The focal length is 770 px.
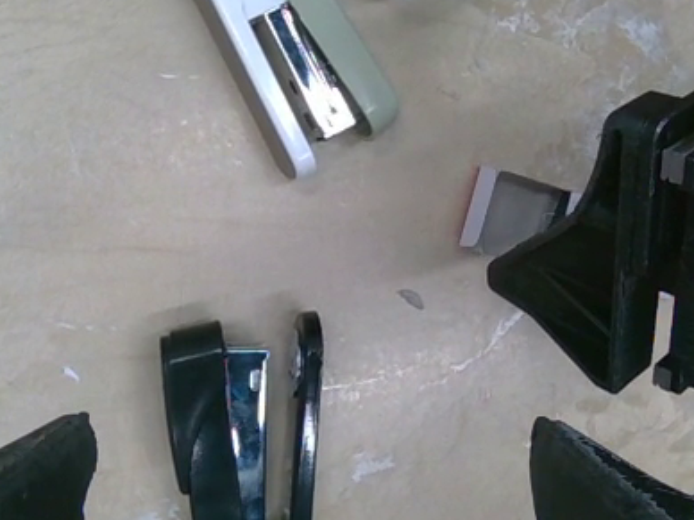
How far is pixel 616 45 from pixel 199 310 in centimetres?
22.6

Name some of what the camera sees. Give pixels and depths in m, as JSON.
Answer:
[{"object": "black stapler", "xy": [242, 497], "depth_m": 0.305}]

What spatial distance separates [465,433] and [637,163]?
18.3 centimetres

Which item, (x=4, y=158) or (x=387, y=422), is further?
(x=387, y=422)

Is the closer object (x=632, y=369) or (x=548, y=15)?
(x=632, y=369)

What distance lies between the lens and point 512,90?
34.9cm

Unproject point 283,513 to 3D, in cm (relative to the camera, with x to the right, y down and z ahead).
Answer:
(-2.8, 11.0, 32.8)

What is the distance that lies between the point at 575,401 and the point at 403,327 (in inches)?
3.94

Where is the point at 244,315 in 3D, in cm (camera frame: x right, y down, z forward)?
(-4.3, 2.4, 32.4)

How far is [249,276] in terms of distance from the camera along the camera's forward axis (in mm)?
323

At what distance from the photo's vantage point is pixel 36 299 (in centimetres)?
30.0

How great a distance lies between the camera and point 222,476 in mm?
300

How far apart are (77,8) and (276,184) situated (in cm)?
10.0

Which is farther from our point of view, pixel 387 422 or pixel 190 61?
pixel 387 422

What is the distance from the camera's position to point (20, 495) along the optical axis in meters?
0.110

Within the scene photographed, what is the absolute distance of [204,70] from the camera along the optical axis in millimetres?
311

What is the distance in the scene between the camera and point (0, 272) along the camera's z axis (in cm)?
29.5

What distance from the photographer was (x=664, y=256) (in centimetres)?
23.1
